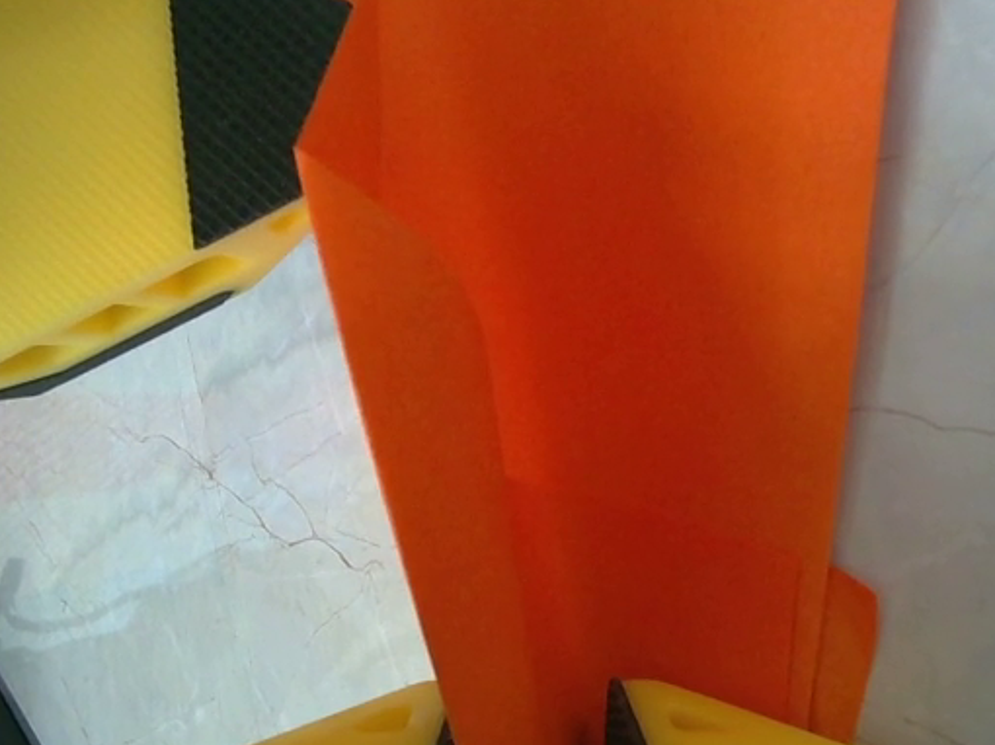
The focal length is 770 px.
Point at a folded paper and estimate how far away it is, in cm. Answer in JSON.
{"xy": [654, 291], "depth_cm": 8.5}
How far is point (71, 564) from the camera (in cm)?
23.5
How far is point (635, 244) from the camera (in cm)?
8.5
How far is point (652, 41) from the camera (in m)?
0.080
